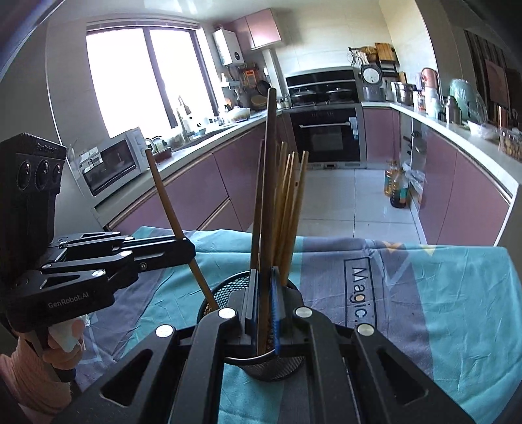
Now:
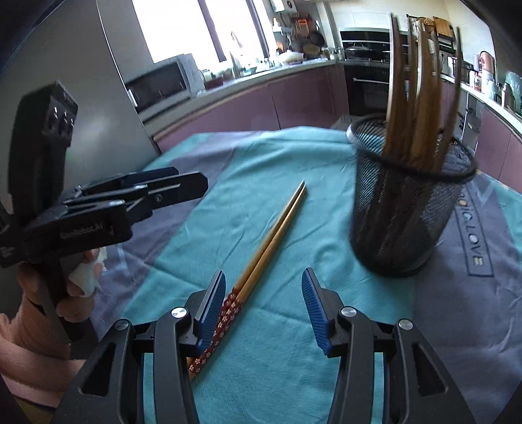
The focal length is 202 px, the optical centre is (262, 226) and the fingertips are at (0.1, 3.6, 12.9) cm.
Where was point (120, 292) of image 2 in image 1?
[100, 377]
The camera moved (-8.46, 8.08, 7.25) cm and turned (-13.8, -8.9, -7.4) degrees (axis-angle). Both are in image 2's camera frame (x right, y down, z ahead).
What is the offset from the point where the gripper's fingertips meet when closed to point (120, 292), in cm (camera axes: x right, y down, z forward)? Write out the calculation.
Same point in image 1: (100, 377)
Lens distortion: too large to triangulate
Depth ≈ 18.1 cm
Right of the camera ≈ -16.5 cm
Down from the camera ≈ 7.6 cm
From the fingertips = (right, down, depth) - fingertips = (-16.5, 7.6, 18.1) - (0.1, 3.6, 12.9) = (-16.6, 4.0, 5.2) cm
Between the fingers? no
